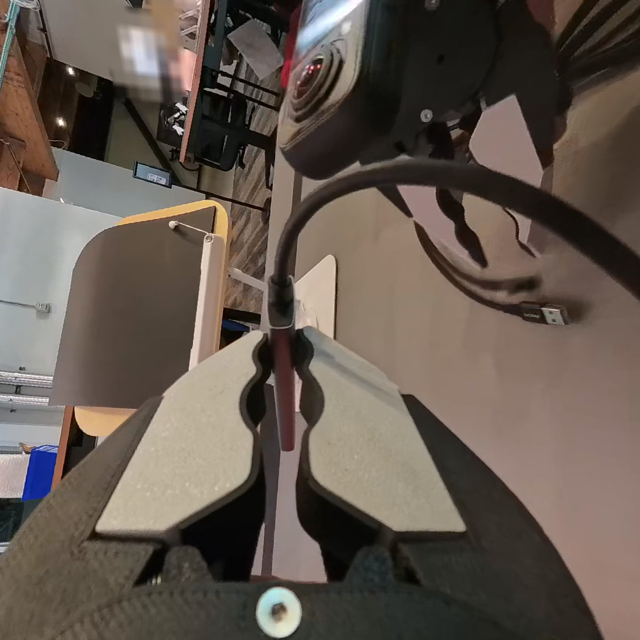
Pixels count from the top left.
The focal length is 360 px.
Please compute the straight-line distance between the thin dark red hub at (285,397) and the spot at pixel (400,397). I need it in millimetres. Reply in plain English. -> The Euclidean distance from the thin dark red hub at (285,397) to the spot at pixel (400,397) measures 52 millimetres.
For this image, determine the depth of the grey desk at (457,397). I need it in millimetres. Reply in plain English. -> From the lens, the grey desk at (457,397) is about 296 millimetres away.
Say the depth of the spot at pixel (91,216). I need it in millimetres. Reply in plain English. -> The spot at pixel (91,216) is at a depth of 4477 millimetres.
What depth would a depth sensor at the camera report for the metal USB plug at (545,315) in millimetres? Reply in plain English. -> The metal USB plug at (545,315) appears at a camera distance of 242 millimetres.
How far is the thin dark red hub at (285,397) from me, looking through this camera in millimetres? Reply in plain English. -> The thin dark red hub at (285,397) lies at roughly 132 millimetres from the camera.
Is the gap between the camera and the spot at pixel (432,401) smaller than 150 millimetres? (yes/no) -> No
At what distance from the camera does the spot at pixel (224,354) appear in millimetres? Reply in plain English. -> Seen from the camera, the spot at pixel (224,354) lies at a depth of 106 millimetres.
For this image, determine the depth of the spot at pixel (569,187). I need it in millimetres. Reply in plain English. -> The camera is separated from the spot at pixel (569,187) by 260 millimetres.
